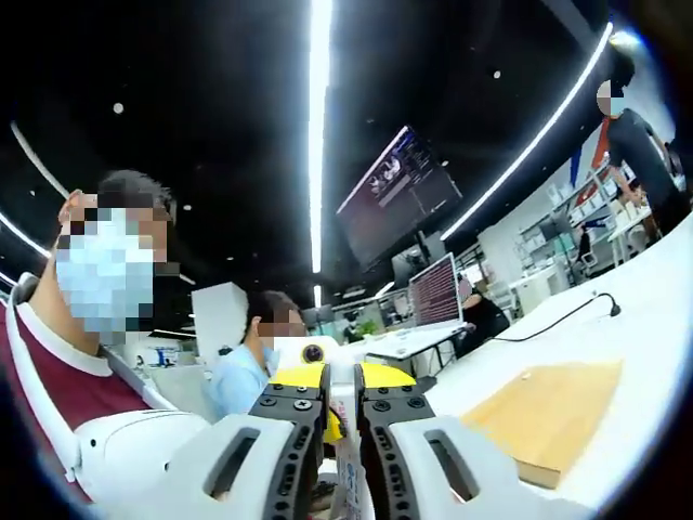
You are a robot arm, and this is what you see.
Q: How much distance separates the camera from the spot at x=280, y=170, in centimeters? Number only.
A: 239.3
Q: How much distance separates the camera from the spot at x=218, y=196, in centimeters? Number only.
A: 243.6
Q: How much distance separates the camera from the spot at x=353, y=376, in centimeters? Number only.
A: 10.7
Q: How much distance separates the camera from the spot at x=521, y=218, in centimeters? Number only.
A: 410.0
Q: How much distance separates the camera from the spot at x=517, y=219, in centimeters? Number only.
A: 421.0
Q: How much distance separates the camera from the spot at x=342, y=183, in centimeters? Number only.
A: 295.6
